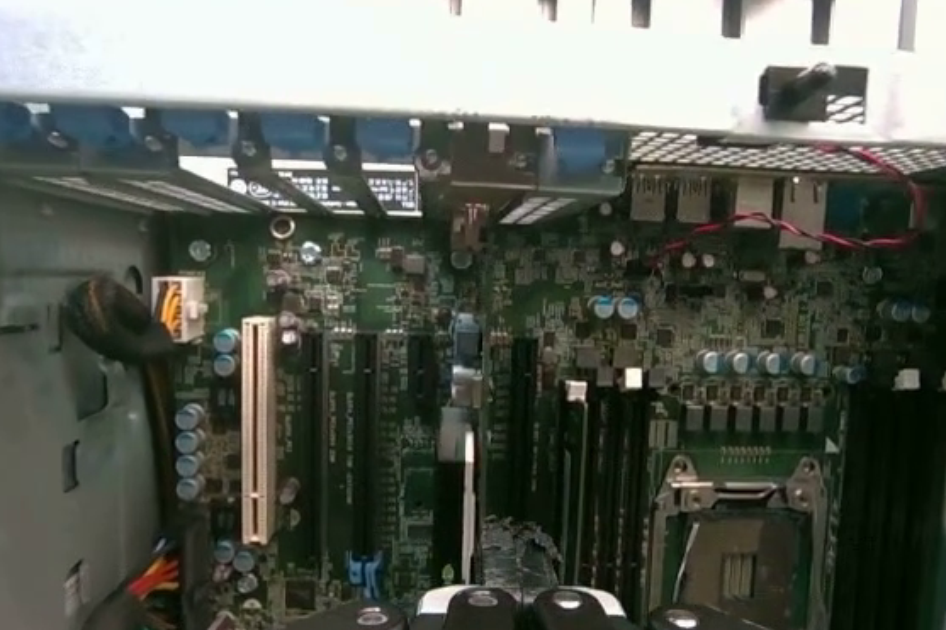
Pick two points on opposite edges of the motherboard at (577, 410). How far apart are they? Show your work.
Real size ≈ 27.3 cm
Edges: (177, 417), (848, 406)
Size in the image = √((848 - 177)² + (417 - 406)²) = 671 px
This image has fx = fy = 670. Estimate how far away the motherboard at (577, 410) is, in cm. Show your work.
Distance from the camera = focal length × real size / size in the image = 670 × 27.3 / 671 = 27.3 cm
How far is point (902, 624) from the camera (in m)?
0.29
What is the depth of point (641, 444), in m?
0.27
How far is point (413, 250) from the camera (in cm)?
26.3
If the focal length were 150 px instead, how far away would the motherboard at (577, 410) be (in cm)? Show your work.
Distance from the camera = focal length × real size / size in the image = 150 × 27.3 / 671 = 6.1 cm
